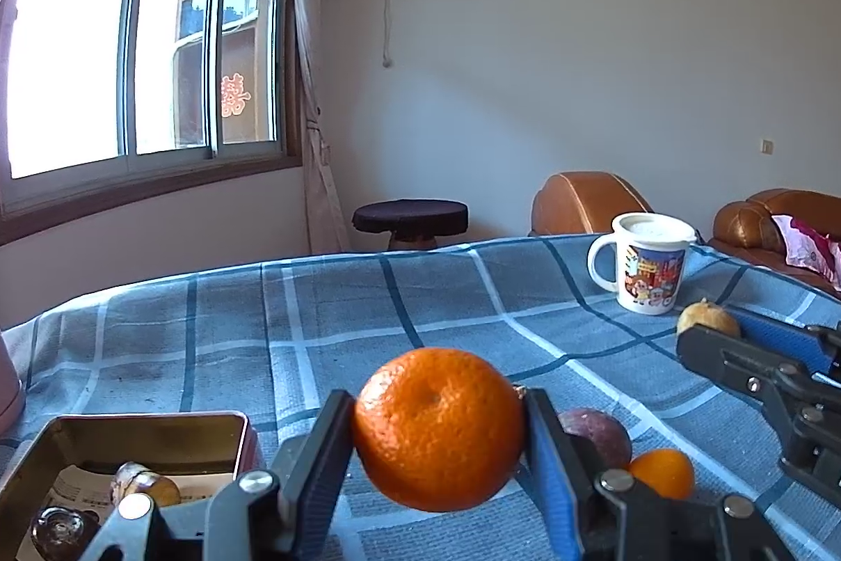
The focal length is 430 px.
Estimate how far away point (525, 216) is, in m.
2.505
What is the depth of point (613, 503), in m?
0.070
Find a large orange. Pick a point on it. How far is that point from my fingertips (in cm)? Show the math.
Where the fingertips would meet: at (435, 402), depth ≈ 13.1 cm
Large orange: at (439, 429), depth ≈ 9.8 cm
Forward = object depth - fingertip depth = 9.8 - 13.1 = -3.3 cm
Right of the fingertips ≈ 0.1 cm
Down from the fingertips ≈ -0.2 cm
Distance = √(forward² + right² + down²) = √((-3.3)² + 0.1² + (-0.2)²) = 3.3 cm
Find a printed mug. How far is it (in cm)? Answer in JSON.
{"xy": [651, 243], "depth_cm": 40.5}
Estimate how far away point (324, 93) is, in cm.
241.3
